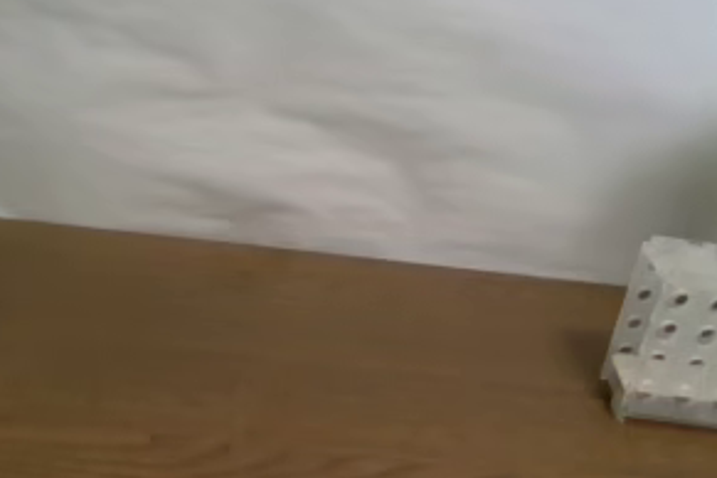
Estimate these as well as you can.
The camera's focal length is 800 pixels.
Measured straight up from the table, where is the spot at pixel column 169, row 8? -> 17.3 centimetres.
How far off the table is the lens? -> 25.7 centimetres.
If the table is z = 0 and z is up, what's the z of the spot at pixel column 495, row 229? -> 3.4 centimetres.
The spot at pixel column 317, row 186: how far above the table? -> 5.4 centimetres.
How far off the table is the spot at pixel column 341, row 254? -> 0.0 centimetres.
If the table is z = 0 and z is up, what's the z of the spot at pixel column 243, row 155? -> 7.2 centimetres.
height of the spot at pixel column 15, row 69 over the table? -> 12.0 centimetres.
